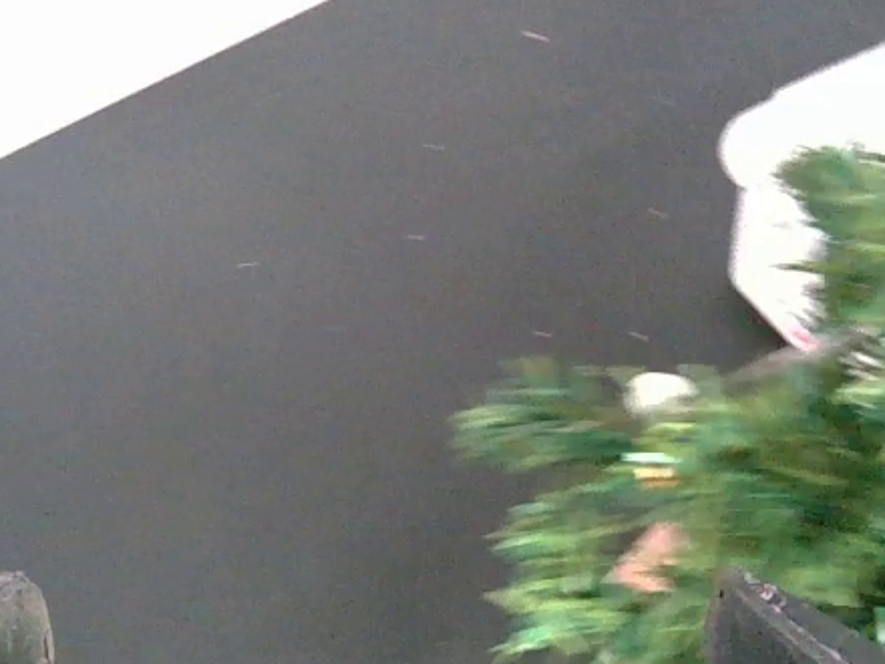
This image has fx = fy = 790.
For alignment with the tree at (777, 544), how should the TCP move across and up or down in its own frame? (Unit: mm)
77 mm to the right, then 31 mm down
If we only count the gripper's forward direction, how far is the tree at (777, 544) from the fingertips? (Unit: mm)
52 mm
